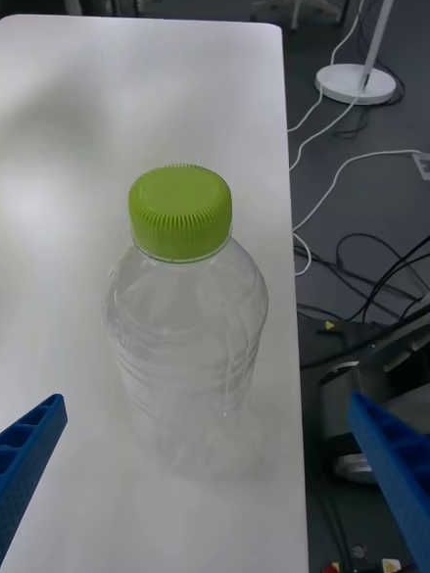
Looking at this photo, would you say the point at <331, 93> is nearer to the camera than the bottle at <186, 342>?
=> no
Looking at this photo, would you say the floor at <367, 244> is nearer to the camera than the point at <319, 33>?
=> yes
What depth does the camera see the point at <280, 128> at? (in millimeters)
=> 541 millimeters
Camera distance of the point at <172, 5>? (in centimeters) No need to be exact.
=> 333 centimeters
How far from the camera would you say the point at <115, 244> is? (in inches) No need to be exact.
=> 15 inches
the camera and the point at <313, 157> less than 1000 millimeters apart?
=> no
